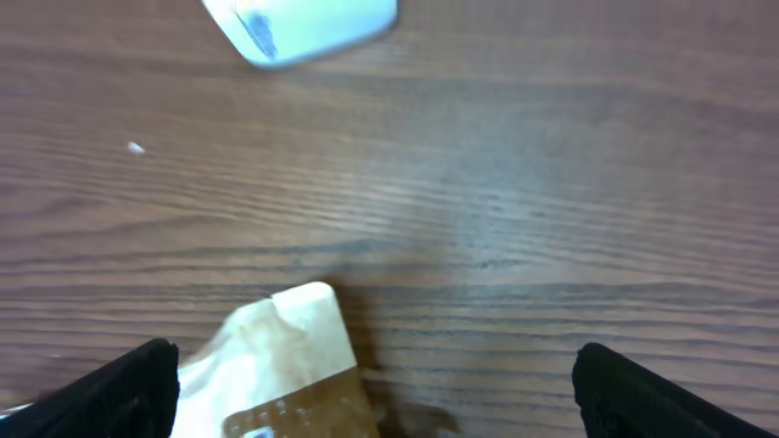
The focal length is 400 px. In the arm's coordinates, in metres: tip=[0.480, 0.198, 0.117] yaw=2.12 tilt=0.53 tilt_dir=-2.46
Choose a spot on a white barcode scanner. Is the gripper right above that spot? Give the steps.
White barcode scanner: pixel (282, 32)
Where the gripper would land: (404, 303)
Offset right in the image ≈ -0.062 m
Offset up in the image ≈ 0.141 m
Image right, in the arm's axes = (cos(yaw), sin(yaw)) = (cos(2.12), sin(2.12)) = (-0.522, 0.853)
Image up, in the arm's axes = (-sin(yaw), cos(yaw)) = (-0.853, -0.522)
Move = offset right × image right + offset up × image up = -0.062 × (-0.522, 0.853) + 0.141 × (-0.853, -0.522) = (-0.088, -0.126) m
Goal = tip + move = (0.480, 0.198) + (-0.088, -0.126) = (0.392, 0.072) m
Distance to move = √((-0.088)² + (-0.126)²) = 0.154 m
Lined up (within 0.02 m)? 0.154 ≥ 0.02, so no
